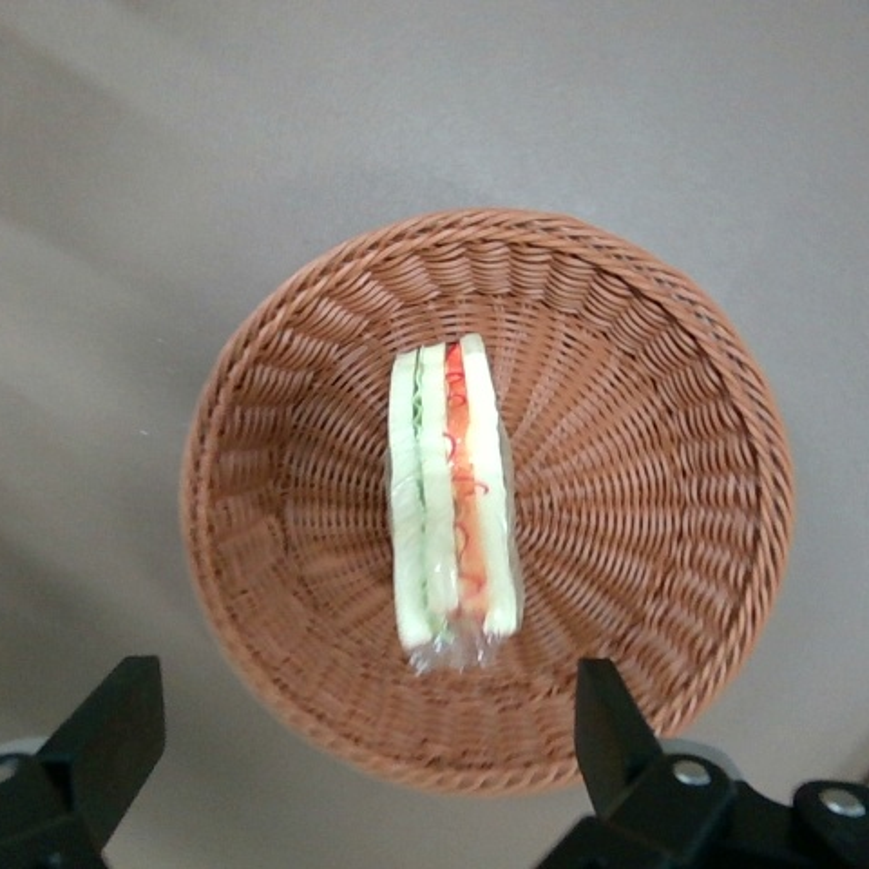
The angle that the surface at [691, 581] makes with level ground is 61°.
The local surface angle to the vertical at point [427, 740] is 35°.
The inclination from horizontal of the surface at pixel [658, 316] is 66°.
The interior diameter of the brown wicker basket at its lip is 10.7 inches.
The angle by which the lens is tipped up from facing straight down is 10°.
